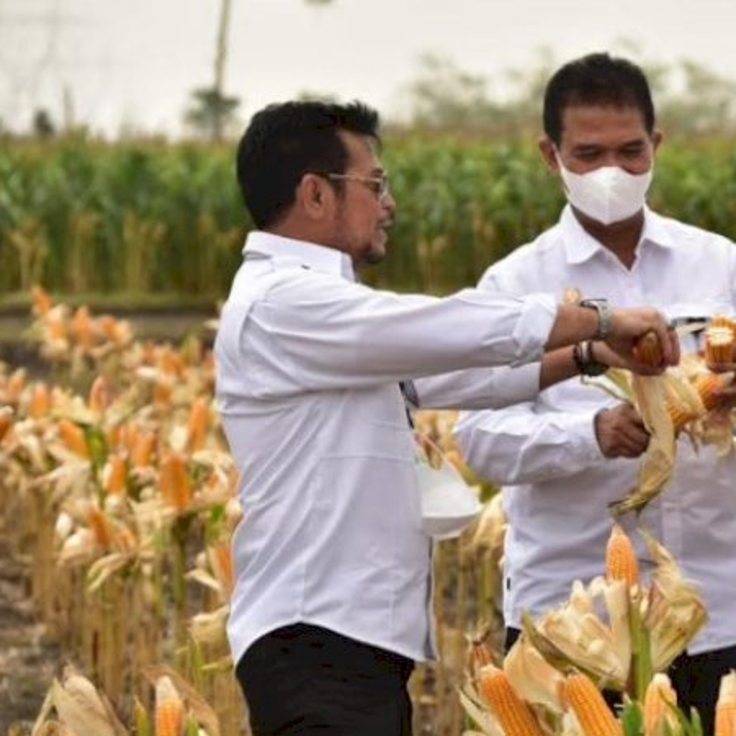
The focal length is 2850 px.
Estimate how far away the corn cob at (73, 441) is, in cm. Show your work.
Edge pixels: (62, 419), (87, 457)
Real span: about 14.4 cm
Span in the image = sqrt((87 - 62)^2 + (457 - 419)^2) = 45 px
Distance from the camera = focal length * real span / span in the image = 2850 * 14.4 / 45 = 912.0 cm
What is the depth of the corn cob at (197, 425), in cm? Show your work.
Edge pixels: (205, 398), (189, 453)
Real span: about 17.6 cm
Span in the image = sqrt((205 - 189)^2 + (453 - 398)^2) = 57 px
Distance from the camera = focal length * real span / span in the image = 2850 * 17.6 / 57 = 880.0 cm
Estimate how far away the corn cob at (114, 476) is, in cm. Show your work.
Edge pixels: (117, 454), (114, 494)
Real span: about 11.5 cm
Span in the image = sqrt((117 - 114)^2 + (494 - 454)^2) = 40 px
Distance from the camera = focal length * real span / span in the image = 2850 * 11.5 / 40 = 819.4 cm
